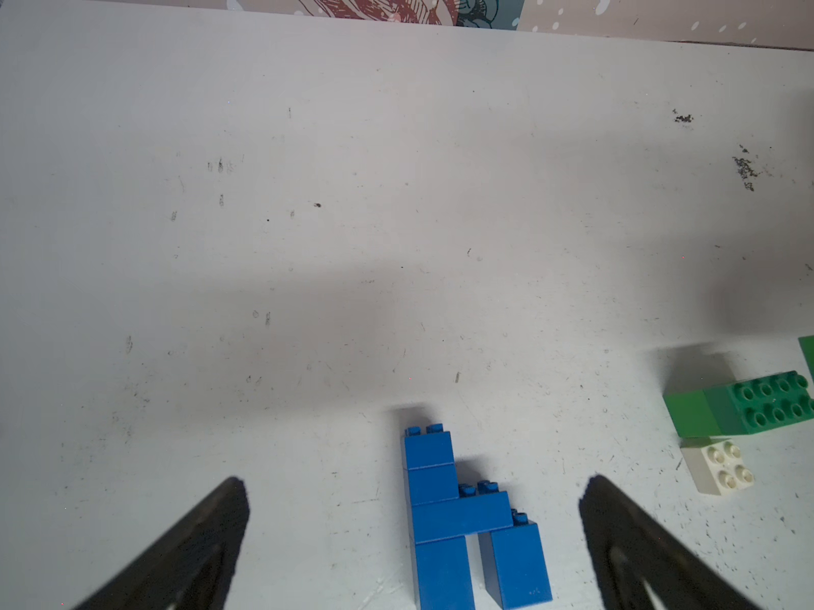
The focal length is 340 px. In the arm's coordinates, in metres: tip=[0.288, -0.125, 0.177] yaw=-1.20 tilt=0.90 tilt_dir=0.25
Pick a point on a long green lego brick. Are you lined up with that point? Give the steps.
Long green lego brick: at (766, 403)
Where the gripper would land, going straight down: (380, 474)
Error right in the image: about 0.265 m
Error up in the image: about 0.042 m
Image right, in the arm's axes = (cos(yaw), sin(yaw)) = (cos(-1.20), sin(-1.20)) = (0.362, -0.932)
Image up, in the arm's axes = (-sin(yaw), cos(yaw)) = (0.932, 0.362)
Move = error right * image right + error up * image up = 0.265 * (0.362, -0.932) + 0.042 * (0.932, 0.362) = (0.135, -0.232) m
New position = tip + move = (0.288, -0.125) + (0.135, -0.232) = (0.423, -0.357) m
Length of the move = sqrt(0.135^2 + (-0.232)^2) = 0.268 m
Lined up (within 0.02 m)? 0.268 >= 0.02, so no
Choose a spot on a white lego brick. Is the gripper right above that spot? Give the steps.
White lego brick: at (722, 475)
Where the gripper would land, going straight down: (380, 474)
Error right in the image: about 0.253 m
Error up in the image: about -0.003 m
Image right, in the arm's axes = (cos(yaw), sin(yaw)) = (cos(-1.20), sin(-1.20)) = (0.362, -0.932)
Image up, in the arm's axes = (-sin(yaw), cos(yaw)) = (0.932, 0.362)
Move = error right * image right + error up * image up = 0.253 * (0.362, -0.932) + (-0.003) * (0.932, 0.362) = (0.089, -0.237) m
New position = tip + move = (0.288, -0.125) + (0.089, -0.237) = (0.377, -0.362) m
Length of the move = sqrt(0.089^2 + (-0.237)^2) = 0.253 m
Lined up (within 0.02 m)? 0.253 >= 0.02, so no
